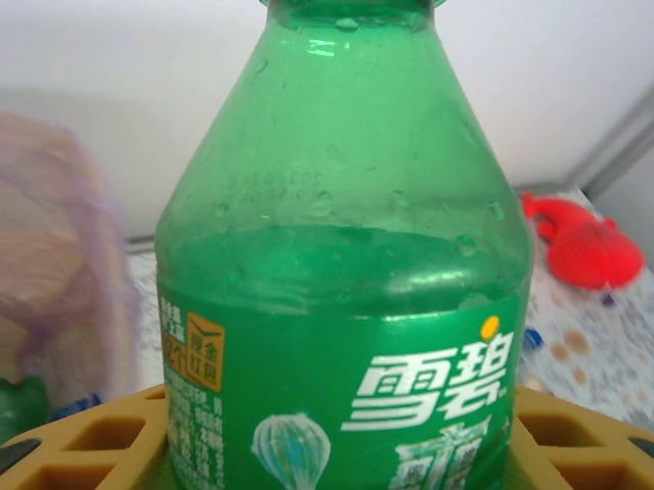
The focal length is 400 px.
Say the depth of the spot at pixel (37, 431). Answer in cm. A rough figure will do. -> 7
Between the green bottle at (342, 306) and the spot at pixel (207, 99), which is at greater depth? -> spot at pixel (207, 99)
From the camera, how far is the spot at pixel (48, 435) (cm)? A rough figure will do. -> 7
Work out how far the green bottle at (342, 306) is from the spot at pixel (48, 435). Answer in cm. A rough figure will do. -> 6
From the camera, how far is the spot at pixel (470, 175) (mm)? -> 52
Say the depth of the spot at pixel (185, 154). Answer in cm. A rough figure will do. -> 49
